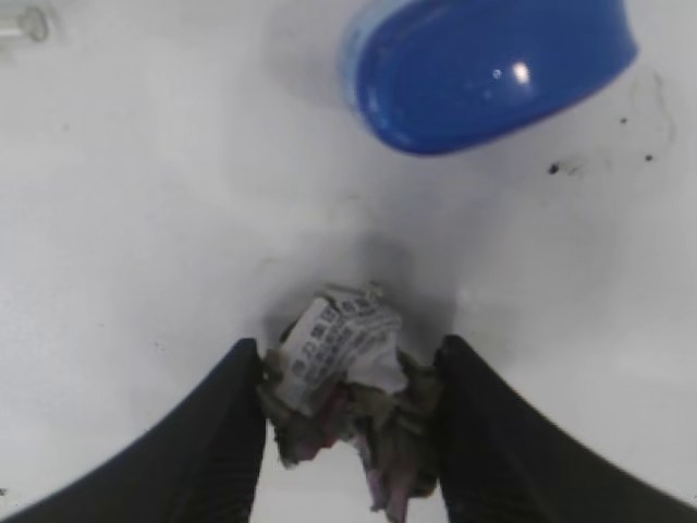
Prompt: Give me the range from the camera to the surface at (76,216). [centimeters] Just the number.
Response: 11.3

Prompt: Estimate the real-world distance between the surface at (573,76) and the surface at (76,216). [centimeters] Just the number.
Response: 9.8

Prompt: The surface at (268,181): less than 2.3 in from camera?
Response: Nope

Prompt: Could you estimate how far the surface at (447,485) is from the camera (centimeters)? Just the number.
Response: 8.6

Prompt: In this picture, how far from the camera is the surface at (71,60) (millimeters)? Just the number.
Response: 99

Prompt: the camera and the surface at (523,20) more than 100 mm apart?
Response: Nope

